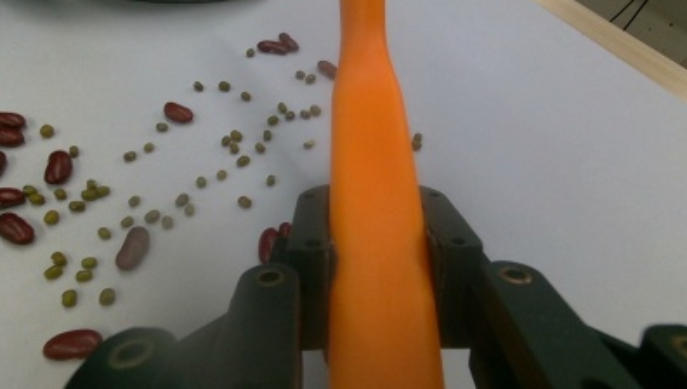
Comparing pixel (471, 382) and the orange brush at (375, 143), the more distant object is pixel (471, 382).
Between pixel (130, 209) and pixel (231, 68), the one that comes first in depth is pixel (130, 209).
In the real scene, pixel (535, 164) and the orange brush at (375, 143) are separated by 159 millimeters, point to point.
